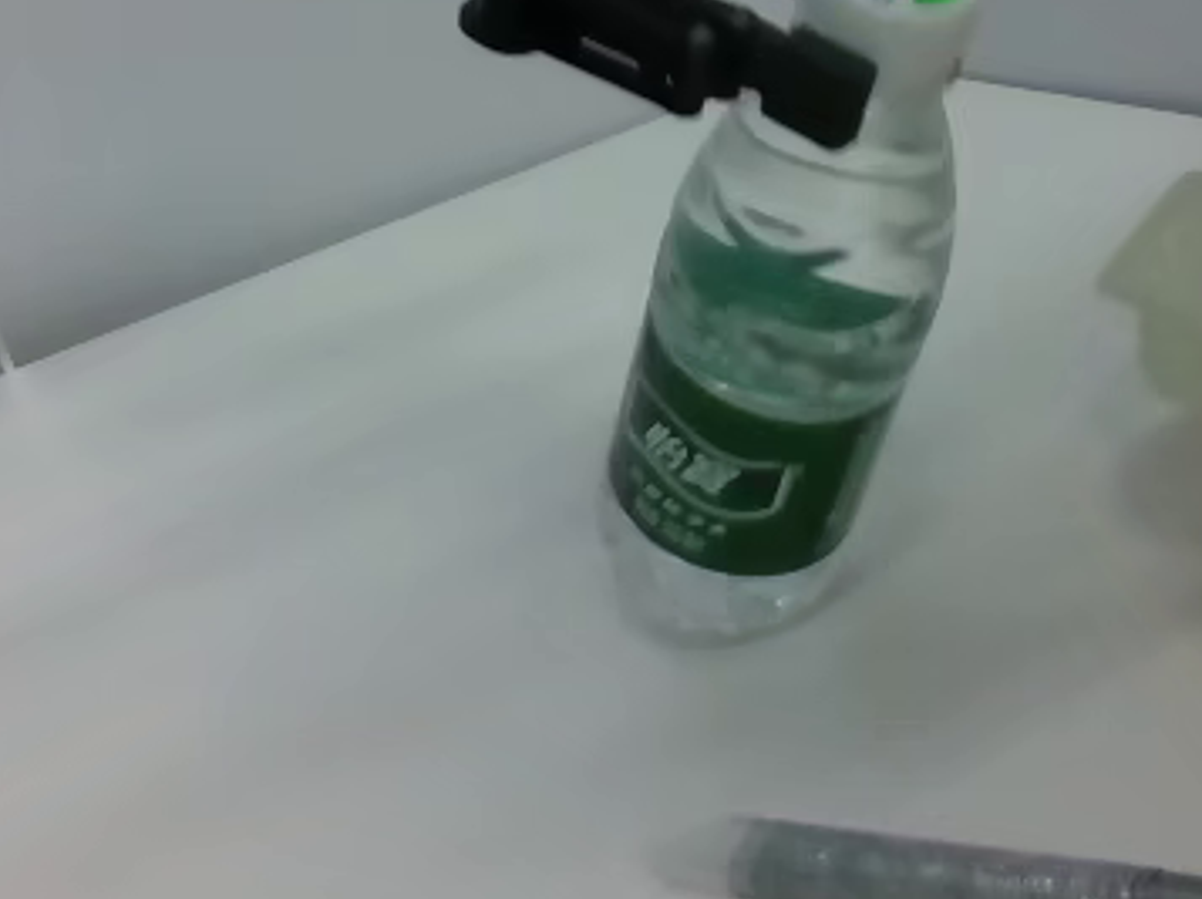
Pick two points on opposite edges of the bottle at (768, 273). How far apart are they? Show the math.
Physical size ≈ 6.1 cm
Edge pixels: (663, 244), (935, 319)
Size in pixels = √((935 - 663)² + (319 - 244)²) = 282 px
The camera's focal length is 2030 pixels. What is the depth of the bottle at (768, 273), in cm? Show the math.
Depth = focal length · physical size / size in pixels = 2030 · 6.1 / 282 = 43.9 cm
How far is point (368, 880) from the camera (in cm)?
43.6
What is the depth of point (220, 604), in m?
0.588
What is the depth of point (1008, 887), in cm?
36.5
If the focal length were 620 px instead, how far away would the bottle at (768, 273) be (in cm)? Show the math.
Depth = focal length · physical size / size in pixels = 620 · 6.1 / 282 = 13.4 cm
